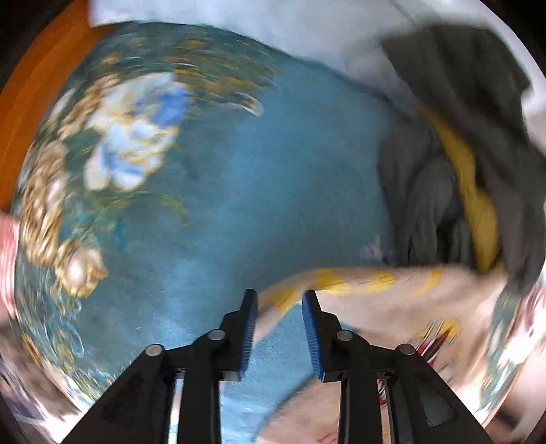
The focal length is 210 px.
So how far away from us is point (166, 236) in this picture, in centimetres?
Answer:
22.2 centimetres
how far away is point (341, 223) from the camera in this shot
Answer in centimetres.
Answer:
23.6 centimetres
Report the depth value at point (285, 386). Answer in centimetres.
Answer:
22.4 centimetres
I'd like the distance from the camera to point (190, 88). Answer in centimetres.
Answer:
23.9 centimetres
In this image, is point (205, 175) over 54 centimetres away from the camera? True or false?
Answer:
false
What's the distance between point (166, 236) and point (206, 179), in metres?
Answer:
0.083 metres
